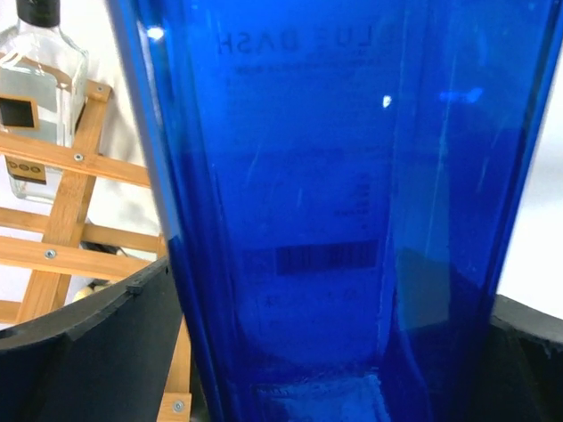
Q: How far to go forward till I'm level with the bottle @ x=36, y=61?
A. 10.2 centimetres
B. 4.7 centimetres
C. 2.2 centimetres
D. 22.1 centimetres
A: D
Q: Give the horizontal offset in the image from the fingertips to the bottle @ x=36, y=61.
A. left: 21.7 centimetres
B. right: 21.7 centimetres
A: A
